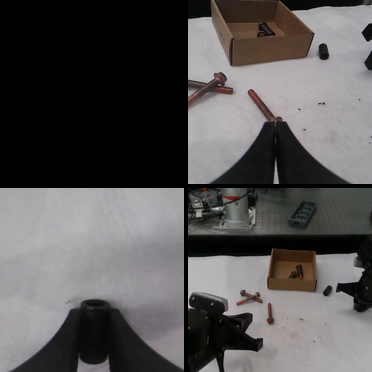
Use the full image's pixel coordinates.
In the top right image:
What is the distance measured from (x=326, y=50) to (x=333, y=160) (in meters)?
0.215

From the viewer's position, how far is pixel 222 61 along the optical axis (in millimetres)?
305

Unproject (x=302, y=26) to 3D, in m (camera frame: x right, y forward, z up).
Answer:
(0.041, 0.348, 0.121)

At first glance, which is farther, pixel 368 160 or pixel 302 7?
pixel 302 7

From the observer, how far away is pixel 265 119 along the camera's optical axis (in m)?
0.240

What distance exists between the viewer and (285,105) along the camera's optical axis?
0.263 metres

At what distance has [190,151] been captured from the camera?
0.638 feet

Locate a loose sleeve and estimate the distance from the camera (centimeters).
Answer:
(323, 50), 36.3 centimeters

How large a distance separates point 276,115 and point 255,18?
262 mm

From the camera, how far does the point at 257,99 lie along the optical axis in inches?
9.90

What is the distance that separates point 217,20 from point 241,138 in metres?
0.222

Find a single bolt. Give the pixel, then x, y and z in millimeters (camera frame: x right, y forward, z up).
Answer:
(261,104), at (-25, 246, -16)

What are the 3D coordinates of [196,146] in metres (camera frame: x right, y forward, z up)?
(-0.088, 0.200, -0.057)

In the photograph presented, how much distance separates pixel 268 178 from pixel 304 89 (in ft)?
0.776

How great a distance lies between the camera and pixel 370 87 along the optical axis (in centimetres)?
33.0

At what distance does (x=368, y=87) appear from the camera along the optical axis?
0.329 metres

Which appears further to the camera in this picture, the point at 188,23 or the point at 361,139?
the point at 188,23

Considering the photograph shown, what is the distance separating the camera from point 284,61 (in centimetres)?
33.7
